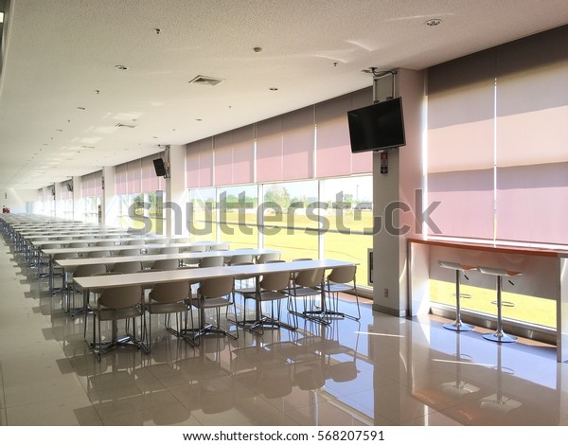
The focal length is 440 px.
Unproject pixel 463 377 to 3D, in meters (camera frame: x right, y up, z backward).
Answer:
(1.60, -1.38, -3.93)

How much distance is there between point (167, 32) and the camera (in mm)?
4582

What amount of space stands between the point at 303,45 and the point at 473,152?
2.62 m

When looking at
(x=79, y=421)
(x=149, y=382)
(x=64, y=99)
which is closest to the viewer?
(x=79, y=421)

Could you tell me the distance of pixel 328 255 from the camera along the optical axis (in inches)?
902

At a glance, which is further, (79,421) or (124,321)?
(124,321)

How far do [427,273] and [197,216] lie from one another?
361 inches

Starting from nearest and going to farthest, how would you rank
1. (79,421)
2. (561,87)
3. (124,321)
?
(79,421) < (561,87) < (124,321)

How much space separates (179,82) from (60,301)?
12.9 feet

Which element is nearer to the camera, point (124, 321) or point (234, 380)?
point (234, 380)

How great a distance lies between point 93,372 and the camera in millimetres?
4039

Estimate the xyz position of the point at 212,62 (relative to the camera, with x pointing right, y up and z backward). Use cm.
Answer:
(-91, 202, -559)

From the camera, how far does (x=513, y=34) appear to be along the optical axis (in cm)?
489

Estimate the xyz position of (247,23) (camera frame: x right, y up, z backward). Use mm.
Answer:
(-362, 1978, -4375)

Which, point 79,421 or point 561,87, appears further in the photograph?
point 561,87

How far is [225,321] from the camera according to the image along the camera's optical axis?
5969 millimetres

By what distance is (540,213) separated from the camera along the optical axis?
5.00 m

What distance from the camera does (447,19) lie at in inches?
174

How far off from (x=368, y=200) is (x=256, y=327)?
3507 millimetres

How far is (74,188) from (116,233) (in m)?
15.0

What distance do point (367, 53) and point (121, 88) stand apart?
12.3 ft

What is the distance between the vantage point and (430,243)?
19.0ft

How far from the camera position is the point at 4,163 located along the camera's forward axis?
1677 centimetres
